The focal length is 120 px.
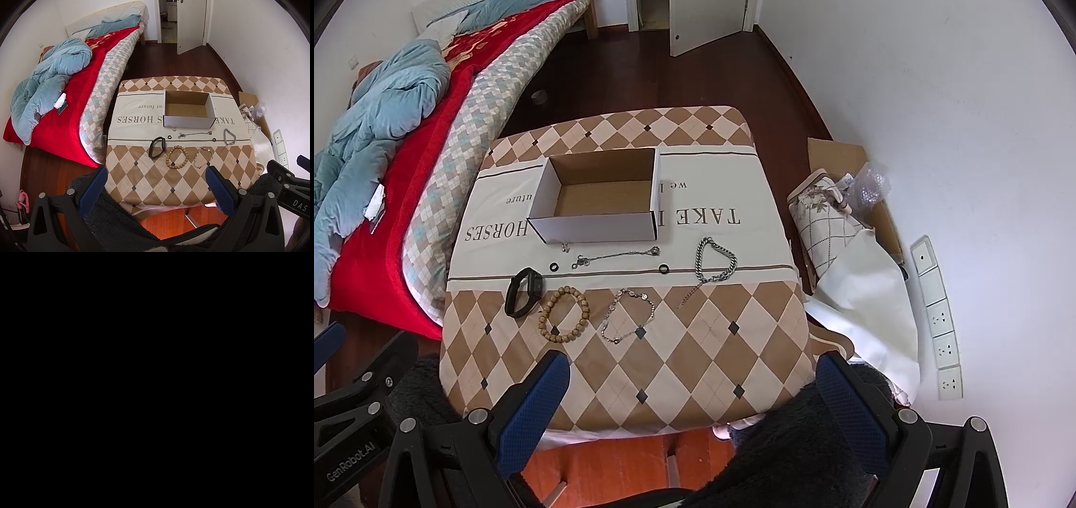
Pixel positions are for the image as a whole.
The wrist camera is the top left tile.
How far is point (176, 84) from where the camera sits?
545 mm

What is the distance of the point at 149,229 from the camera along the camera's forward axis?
59.5 cm

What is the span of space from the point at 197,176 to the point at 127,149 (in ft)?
0.840

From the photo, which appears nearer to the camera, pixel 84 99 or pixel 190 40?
pixel 84 99

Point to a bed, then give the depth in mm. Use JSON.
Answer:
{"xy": [64, 116], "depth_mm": 439}

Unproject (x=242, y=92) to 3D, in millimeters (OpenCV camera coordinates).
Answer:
(730, -329, 776)

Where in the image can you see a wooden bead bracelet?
[177,157]

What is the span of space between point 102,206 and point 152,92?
1.623ft

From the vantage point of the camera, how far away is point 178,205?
1.028ft

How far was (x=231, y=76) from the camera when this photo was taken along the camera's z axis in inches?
46.78

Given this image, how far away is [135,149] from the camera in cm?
40.3

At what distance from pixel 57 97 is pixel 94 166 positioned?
45.6 cm

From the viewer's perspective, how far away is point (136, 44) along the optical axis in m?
1.808

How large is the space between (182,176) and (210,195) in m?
0.116

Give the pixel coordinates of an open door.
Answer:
(191, 25)

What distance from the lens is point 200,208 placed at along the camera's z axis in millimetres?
645

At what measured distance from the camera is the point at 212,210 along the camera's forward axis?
624mm

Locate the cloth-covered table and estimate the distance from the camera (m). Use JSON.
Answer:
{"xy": [155, 180], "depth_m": 0.352}

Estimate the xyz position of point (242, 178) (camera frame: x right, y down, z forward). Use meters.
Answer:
(0.309, 0.169, 0.322)

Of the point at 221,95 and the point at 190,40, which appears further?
the point at 190,40

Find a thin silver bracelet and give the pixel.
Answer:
(203, 157)

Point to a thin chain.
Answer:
[194, 133]

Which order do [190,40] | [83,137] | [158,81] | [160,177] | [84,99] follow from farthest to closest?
[190,40]
[158,81]
[84,99]
[83,137]
[160,177]
